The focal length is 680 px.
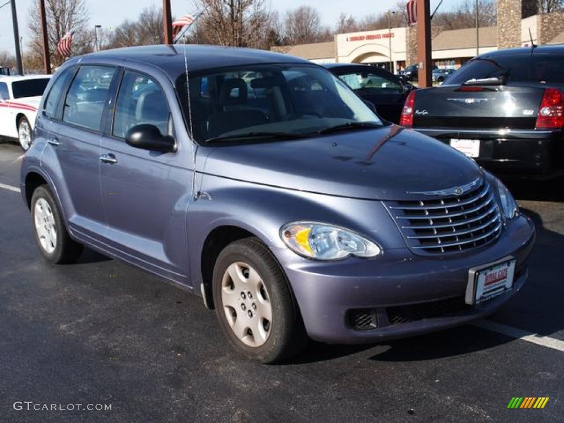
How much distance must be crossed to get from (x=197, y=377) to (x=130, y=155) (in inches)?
63.7

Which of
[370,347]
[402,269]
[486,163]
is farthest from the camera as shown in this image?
[486,163]

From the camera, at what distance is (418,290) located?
3.35 metres

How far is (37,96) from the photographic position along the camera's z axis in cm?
1532

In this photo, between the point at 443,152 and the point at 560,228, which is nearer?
the point at 443,152

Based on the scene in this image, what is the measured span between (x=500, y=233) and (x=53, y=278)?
353 centimetres

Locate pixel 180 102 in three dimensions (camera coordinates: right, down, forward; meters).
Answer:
(-0.63, -0.68, 4.27)

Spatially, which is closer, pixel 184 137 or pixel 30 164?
pixel 184 137

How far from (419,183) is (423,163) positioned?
283 mm

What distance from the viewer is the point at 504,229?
3.88 meters

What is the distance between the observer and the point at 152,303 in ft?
15.9

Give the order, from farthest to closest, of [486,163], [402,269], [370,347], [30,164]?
[486,163] → [30,164] → [370,347] → [402,269]

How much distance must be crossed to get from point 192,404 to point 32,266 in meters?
3.07

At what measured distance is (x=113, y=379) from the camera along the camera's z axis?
3.65 m

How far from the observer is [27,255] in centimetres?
622

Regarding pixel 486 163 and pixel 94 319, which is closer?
pixel 94 319

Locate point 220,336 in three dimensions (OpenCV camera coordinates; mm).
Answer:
(-380, 768, 4184)

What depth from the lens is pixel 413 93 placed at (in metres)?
7.45

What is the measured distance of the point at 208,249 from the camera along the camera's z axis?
3945 mm

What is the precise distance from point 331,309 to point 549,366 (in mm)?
1254

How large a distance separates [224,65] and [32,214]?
2539 millimetres

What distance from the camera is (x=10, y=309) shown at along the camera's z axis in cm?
484

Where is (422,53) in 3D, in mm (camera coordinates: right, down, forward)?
(2720, -3060, 13188)
